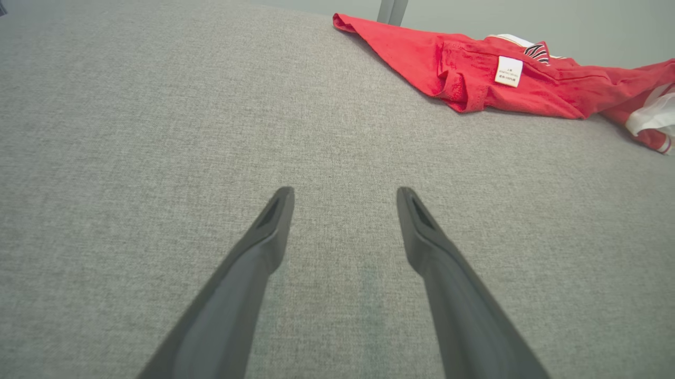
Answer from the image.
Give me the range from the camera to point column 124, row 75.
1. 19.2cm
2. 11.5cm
1
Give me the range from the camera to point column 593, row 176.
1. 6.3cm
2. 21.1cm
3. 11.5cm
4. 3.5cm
2
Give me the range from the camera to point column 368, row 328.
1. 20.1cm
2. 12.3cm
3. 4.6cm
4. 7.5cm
2
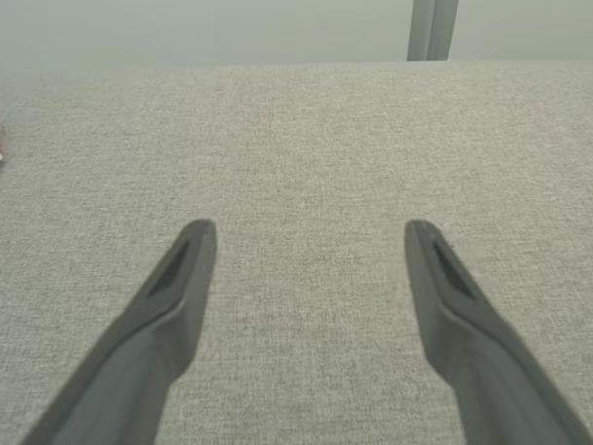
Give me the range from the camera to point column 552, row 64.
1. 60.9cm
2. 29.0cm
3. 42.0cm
3
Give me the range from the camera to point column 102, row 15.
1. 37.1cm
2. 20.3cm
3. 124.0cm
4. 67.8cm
4
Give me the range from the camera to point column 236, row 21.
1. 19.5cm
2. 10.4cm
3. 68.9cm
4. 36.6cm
3
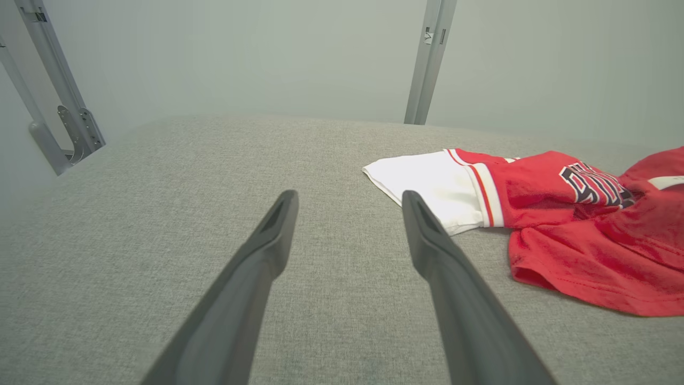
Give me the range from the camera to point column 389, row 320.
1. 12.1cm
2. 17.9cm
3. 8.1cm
2
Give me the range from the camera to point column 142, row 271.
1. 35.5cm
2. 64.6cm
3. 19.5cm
3
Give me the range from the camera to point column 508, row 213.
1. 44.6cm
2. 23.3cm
2
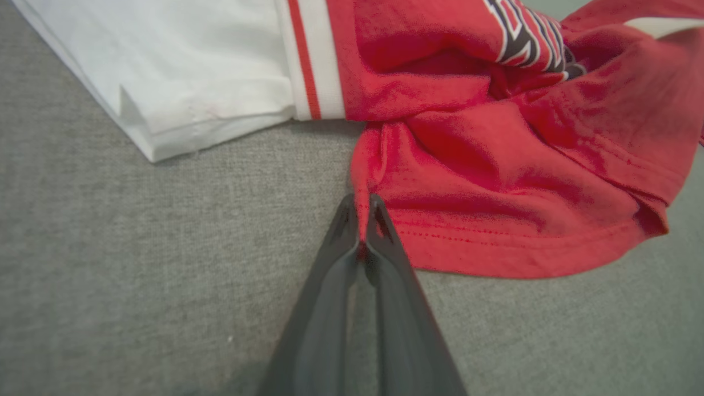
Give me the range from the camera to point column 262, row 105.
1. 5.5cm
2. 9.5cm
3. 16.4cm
2
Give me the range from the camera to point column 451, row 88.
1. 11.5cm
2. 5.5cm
1
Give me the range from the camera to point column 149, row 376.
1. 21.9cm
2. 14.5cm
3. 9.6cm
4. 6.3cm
4
